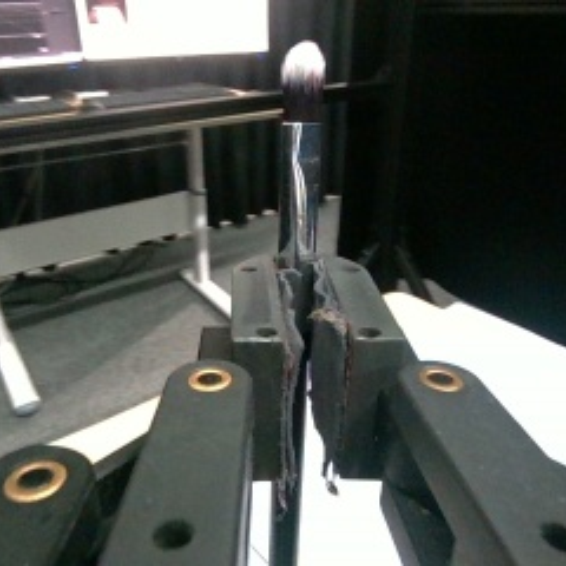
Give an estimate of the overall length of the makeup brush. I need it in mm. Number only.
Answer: 43
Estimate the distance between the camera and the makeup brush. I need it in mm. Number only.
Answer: 97
